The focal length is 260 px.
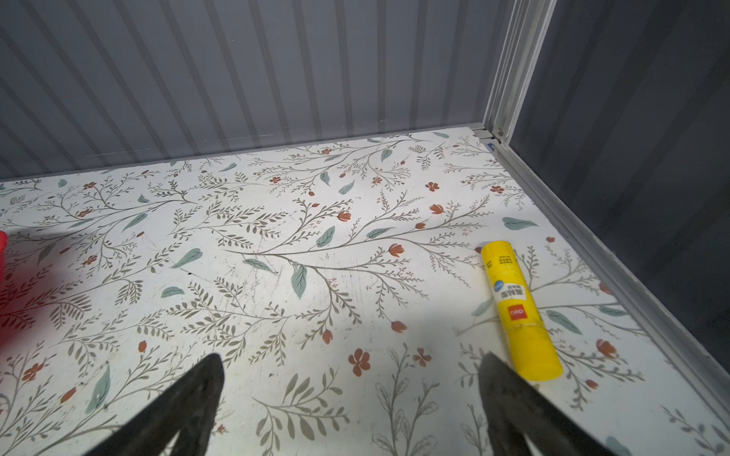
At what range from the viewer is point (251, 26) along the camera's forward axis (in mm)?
352

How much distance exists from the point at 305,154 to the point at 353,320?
0.886 feet

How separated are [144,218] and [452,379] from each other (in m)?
0.384

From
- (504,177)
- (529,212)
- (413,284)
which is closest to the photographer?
(413,284)

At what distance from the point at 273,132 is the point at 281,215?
0.684 feet

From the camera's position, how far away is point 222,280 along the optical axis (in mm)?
252

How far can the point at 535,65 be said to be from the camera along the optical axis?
1.209ft

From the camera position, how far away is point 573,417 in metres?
0.156

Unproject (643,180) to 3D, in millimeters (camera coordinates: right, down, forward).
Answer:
(278, -37, 244)

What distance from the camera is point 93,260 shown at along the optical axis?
28.4 cm

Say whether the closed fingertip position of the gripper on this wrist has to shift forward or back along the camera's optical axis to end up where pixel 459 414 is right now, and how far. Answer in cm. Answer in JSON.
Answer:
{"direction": "forward", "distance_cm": 6.9}

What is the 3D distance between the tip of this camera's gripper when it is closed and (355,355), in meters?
0.108

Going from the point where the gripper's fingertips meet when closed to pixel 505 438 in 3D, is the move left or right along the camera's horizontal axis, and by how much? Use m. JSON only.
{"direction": "right", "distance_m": 0.049}

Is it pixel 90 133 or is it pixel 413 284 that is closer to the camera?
pixel 413 284

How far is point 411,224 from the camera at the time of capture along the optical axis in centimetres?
28.1

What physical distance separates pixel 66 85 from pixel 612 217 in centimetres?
74.6

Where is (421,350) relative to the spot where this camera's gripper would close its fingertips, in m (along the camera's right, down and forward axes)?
(0.052, 0.039, 0.097)

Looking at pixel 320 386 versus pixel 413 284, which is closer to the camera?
pixel 320 386

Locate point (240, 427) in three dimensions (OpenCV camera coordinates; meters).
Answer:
(-0.074, 0.127, 0.169)

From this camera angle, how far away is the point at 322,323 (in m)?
0.213

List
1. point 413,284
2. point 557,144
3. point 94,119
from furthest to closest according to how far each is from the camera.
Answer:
point 94,119 → point 557,144 → point 413,284

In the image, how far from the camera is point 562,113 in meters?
0.329

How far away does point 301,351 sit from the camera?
0.199 m

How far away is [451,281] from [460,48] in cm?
34.2

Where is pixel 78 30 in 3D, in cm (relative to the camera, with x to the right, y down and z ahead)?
(-36.8, -24.3, 34.4)

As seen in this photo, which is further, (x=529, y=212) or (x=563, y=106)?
(x=563, y=106)

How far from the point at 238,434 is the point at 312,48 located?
42.2 cm
